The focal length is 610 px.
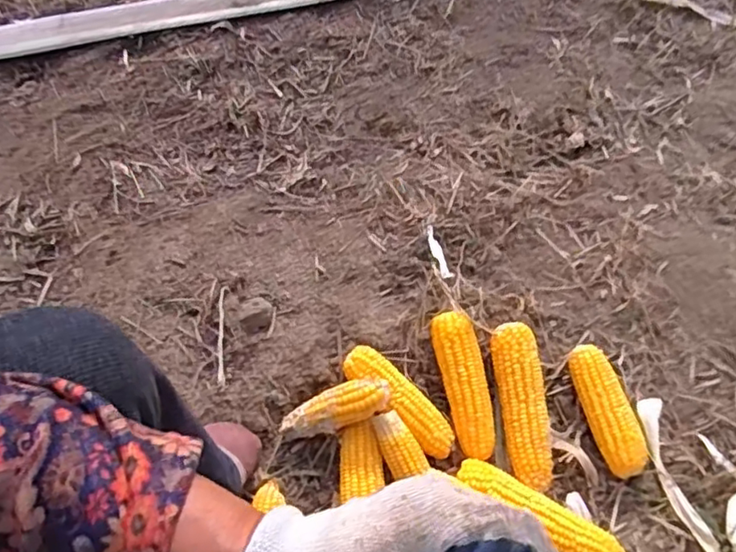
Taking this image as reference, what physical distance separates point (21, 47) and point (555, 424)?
43.26 inches

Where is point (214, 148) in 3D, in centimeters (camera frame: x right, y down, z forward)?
(-24.9, -20.8, 98.5)

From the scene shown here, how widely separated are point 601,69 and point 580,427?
661 mm

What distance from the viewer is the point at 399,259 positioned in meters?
0.87

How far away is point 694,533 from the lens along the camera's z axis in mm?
711

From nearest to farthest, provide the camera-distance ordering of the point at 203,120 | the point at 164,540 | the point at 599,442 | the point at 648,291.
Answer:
the point at 164,540, the point at 599,442, the point at 648,291, the point at 203,120

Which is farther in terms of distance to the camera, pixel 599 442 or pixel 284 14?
pixel 284 14

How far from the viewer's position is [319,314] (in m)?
0.81

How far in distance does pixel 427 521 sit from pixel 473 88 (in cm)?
93.5

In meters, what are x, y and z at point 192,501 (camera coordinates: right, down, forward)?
(-0.076, 0.098, 0.266)

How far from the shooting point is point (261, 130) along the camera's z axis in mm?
1010

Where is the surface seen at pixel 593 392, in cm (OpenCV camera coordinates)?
(27.0, 14.0, 75.7)

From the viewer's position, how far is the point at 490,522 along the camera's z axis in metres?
0.24

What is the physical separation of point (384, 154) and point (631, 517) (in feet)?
1.99

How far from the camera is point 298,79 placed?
42.19 inches

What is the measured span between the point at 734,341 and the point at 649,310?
109 mm

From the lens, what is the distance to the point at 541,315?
0.82 metres

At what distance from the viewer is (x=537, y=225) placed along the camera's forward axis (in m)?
0.90

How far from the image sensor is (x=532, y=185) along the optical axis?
0.94 metres

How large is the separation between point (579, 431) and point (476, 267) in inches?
9.67

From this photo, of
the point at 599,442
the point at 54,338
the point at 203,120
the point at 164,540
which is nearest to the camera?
the point at 164,540

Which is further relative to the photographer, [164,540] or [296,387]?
[296,387]
